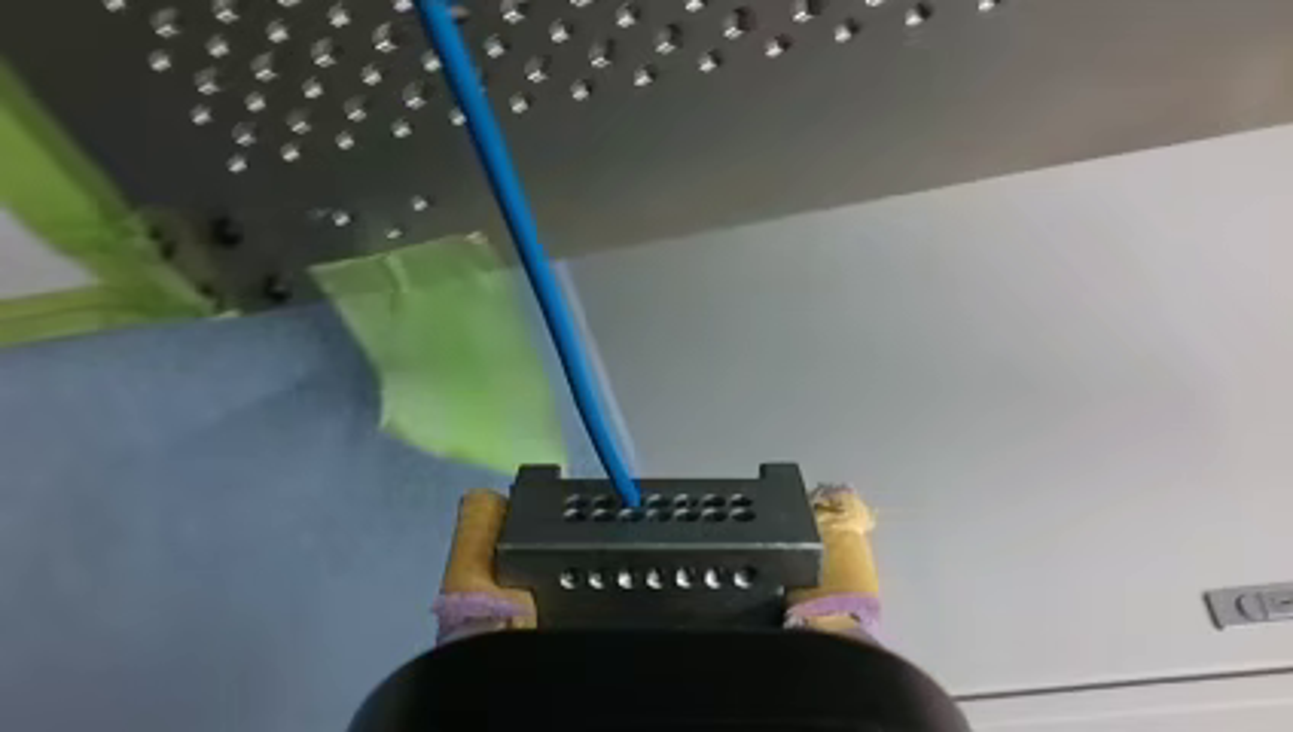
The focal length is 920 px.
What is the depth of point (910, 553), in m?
0.558
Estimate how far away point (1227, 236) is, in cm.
34.3
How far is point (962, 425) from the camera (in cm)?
44.7
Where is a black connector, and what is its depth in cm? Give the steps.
Position in the image: (657, 529)
Edges: (495, 545), (821, 545)
Size in pixels = 821 - 495 = 326 px
Physical size ~ 4.1 cm
Depth = focal length * physical size / size in pixels = 920 * 4.1 / 326 = 11.6 cm
